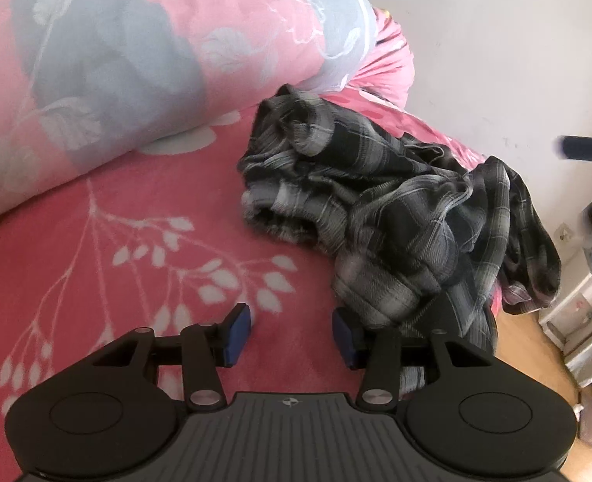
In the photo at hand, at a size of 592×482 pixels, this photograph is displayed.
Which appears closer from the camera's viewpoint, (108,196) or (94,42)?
(94,42)

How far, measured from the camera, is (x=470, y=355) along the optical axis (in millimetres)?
76

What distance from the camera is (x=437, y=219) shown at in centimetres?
12.7

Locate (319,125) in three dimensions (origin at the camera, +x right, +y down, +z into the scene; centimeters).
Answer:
(1.4, -6.7, 16.0)

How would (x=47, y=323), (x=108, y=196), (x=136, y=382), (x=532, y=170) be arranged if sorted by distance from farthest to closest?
(x=532, y=170)
(x=108, y=196)
(x=47, y=323)
(x=136, y=382)

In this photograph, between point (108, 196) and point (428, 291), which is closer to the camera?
point (428, 291)

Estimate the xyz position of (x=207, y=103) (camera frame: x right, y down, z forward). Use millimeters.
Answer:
(-84, -131, 248)

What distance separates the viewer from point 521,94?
927 millimetres

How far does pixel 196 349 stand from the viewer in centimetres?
8.6

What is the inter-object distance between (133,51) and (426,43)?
4.833 ft

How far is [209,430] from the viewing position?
0.050m

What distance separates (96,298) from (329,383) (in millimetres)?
143

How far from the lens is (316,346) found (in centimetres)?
15.5

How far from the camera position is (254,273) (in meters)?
0.184

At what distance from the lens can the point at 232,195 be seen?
0.239 m

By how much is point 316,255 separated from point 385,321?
0.082 metres

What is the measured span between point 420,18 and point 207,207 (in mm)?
1515

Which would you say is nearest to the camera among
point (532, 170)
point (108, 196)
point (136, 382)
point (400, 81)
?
point (136, 382)

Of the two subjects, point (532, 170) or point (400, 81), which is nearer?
point (400, 81)

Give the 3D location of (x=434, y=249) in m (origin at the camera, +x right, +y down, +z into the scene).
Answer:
(0.063, 0.004, 0.123)

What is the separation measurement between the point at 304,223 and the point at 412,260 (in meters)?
0.089

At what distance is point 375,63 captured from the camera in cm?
58.3

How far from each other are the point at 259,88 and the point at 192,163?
0.117 m
